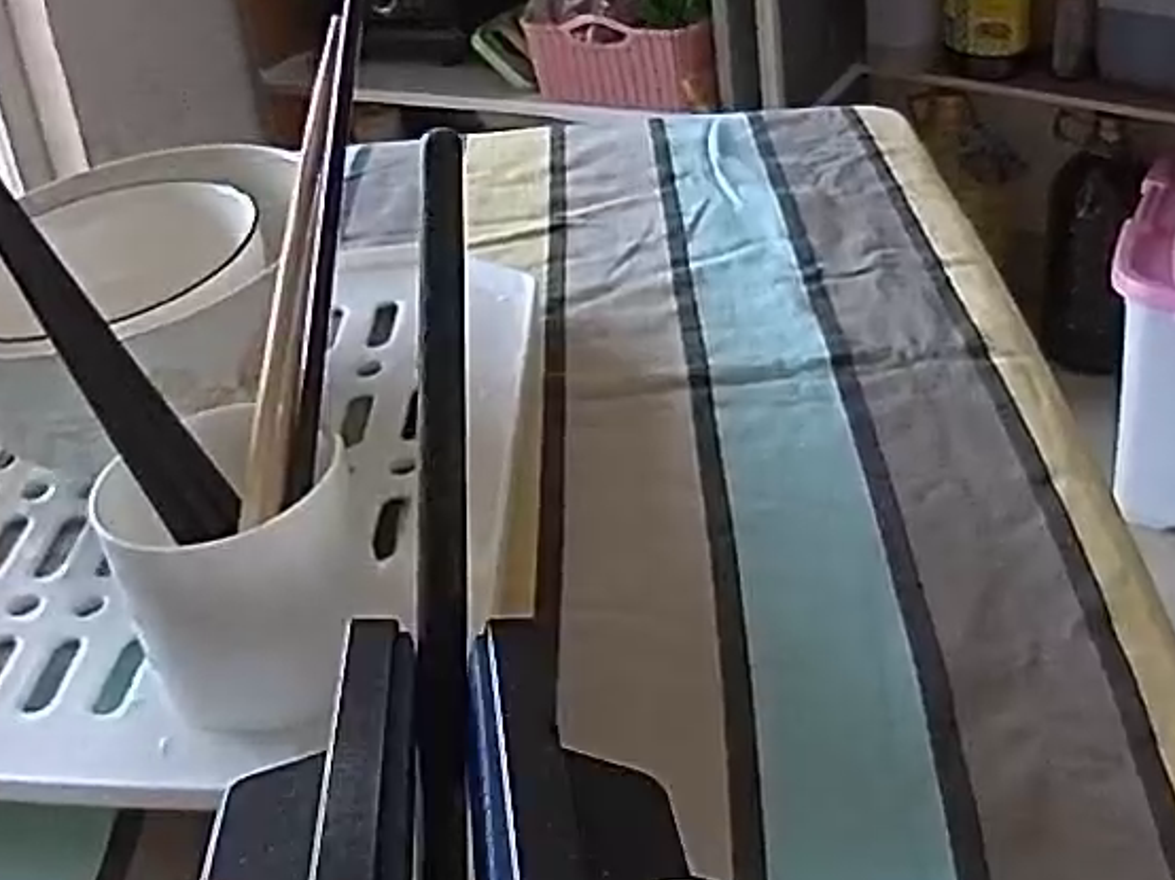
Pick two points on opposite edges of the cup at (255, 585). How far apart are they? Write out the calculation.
True size ≈ 6.2 cm
Opposite edges: (134, 625), (368, 549)
Size in pixels = √((368 − 134)² + (625 − 549)²) = 246 px
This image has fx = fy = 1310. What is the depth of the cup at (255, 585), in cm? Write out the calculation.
Distance from the camera = focal length × true size ÷ size in pixels = 1310 × 6.2 ÷ 246 = 33.0 cm
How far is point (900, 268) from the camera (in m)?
0.500
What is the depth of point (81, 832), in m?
0.316
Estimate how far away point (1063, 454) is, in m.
0.381
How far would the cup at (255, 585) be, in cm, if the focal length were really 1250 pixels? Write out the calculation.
Distance from the camera = focal length × true size ÷ size in pixels = 1250 × 6.2 ÷ 246 = 31.5 cm
